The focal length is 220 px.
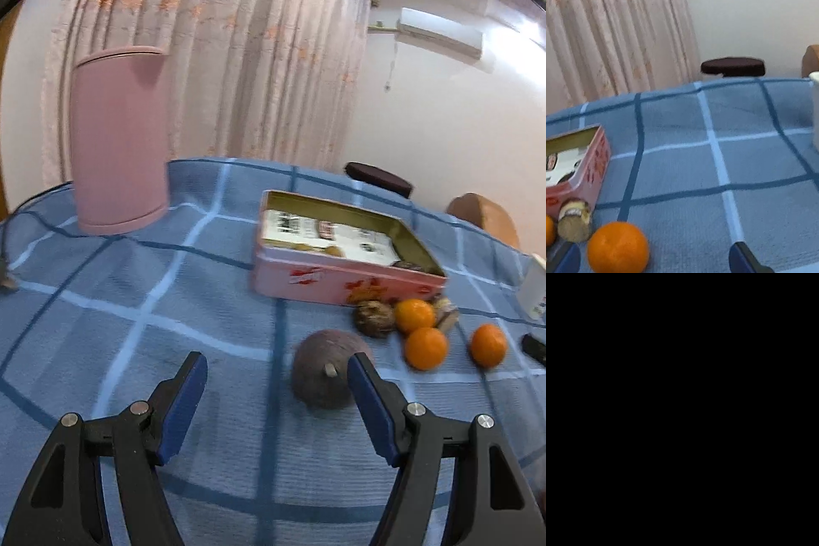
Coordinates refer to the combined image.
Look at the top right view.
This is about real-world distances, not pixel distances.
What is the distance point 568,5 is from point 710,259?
152.8 cm

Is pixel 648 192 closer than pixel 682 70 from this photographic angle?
Yes

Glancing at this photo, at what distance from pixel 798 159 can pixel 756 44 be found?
231.5cm

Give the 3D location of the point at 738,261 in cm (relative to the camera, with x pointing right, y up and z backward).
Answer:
(2.8, -5.7, -9.0)

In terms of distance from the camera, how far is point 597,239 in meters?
0.136

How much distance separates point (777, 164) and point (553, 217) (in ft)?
0.861

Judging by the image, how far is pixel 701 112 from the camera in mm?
342

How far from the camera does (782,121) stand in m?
0.319

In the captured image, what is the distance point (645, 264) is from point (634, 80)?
65.34 inches

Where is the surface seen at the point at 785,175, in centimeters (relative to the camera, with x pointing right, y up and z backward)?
(11.4, -3.7, -22.2)

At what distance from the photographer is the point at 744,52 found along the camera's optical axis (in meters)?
2.294

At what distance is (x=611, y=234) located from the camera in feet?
0.451

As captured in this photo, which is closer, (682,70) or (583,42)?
(583,42)

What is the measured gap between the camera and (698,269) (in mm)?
139

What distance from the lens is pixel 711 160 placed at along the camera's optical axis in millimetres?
264

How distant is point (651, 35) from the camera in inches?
73.33

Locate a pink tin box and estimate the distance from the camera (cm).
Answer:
[587,170], 22.1 cm

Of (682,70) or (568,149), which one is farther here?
(682,70)
